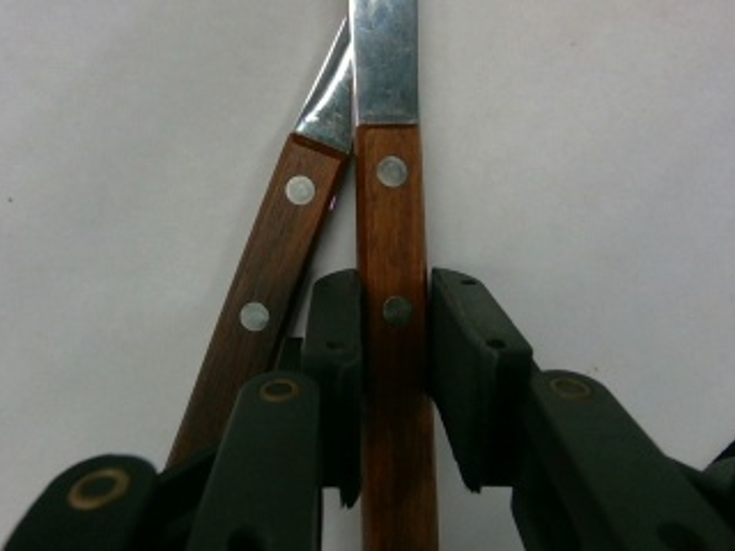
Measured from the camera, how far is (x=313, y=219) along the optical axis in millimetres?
101

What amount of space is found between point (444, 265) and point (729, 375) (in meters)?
0.069

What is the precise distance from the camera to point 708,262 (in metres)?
0.112

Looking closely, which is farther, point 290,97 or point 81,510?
point 290,97

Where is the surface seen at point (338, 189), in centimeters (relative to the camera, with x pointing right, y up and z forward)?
(-0.6, 1.8, 10.7)

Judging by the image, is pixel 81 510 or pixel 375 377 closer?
pixel 81 510

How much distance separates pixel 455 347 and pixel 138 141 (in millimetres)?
80

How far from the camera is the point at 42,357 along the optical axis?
4.21 inches

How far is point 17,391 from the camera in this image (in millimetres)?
107

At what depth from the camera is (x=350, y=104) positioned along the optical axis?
92 mm

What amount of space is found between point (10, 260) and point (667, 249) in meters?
0.144

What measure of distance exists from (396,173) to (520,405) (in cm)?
4.3

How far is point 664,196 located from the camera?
0.111 metres

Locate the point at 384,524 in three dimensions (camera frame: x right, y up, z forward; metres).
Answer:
(0.003, -0.044, 0.088)

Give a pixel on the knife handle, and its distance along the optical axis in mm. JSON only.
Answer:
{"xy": [393, 230], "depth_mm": 87}

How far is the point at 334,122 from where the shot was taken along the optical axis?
0.321 ft

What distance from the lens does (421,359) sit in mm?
88
